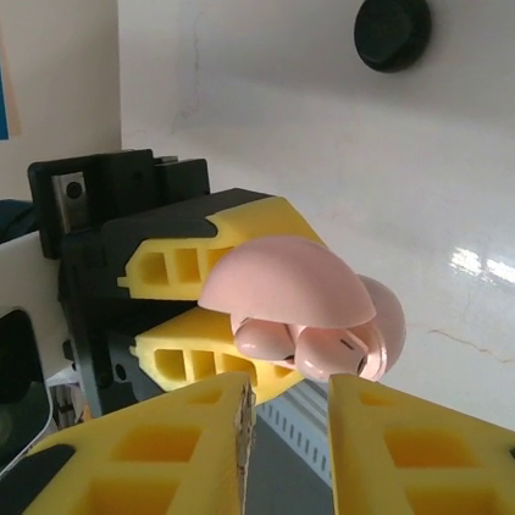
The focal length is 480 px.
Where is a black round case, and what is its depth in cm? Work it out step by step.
Pixel: (392, 27)
Edges: (354, 28), (431, 28)
Apparent size = 431 - 354 = 77 px
Physical size ≈ 4.6 cm
Distance from the camera = focal length · physical size / apparent size = 480 · 4.6 / 77 = 28.7 cm
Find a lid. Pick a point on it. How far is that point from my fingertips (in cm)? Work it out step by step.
Where the fingertips would meet: pixel (290, 393), depth ≈ 9.4 cm
Lid: pixel (280, 277), depth ≈ 10.7 cm
Forward = object depth - fingertip depth = 10.7 - 9.4 = 1.3 cm
Right of the fingertips ≈ -0.2 cm
Down from the fingertips ≈ -2.1 cm
Total distance = √(forward² + right² + down²) = √(1.3² + (-0.2)² + (-2.1)²) = 2.5 cm
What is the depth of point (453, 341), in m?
0.297
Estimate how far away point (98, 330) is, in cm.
16.5
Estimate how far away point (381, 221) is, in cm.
32.5
